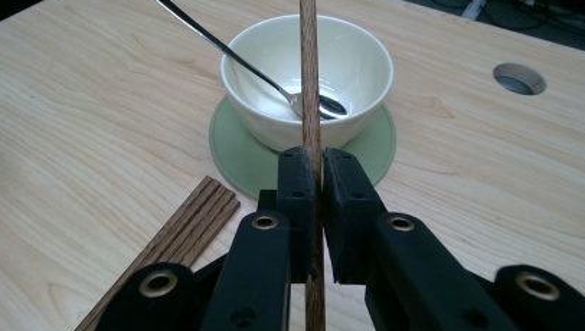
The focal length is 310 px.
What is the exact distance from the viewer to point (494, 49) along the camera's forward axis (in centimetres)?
34.5

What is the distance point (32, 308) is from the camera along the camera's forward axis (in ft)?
0.626

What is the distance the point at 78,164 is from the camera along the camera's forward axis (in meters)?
0.252

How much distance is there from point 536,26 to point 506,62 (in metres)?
1.590

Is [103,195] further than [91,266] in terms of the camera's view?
Yes

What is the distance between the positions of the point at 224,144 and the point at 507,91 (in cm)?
27.8

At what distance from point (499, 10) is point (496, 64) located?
63.86 inches

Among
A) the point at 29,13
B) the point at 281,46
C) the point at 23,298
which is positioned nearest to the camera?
the point at 23,298

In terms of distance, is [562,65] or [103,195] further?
[562,65]

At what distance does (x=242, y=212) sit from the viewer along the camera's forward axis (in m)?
0.229

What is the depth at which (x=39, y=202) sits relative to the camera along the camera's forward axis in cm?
23.2

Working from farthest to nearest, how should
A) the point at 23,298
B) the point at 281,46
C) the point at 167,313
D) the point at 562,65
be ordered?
the point at 562,65 > the point at 281,46 > the point at 23,298 > the point at 167,313

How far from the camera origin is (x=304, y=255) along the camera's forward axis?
0.081 metres

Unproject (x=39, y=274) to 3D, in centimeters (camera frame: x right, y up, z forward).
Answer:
(-16.7, -7.2, 20.2)

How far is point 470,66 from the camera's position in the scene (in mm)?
328

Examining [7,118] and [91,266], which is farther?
[7,118]

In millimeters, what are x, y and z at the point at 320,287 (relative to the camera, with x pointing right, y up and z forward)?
(8, -35, 91)

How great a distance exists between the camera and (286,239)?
0.222ft

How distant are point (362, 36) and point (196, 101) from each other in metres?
0.159

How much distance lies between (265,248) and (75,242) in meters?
0.212

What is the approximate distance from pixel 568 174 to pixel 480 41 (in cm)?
18.1

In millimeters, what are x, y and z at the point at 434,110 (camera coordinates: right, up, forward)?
(132, 52, 291)

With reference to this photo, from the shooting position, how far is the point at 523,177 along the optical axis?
0.250 meters
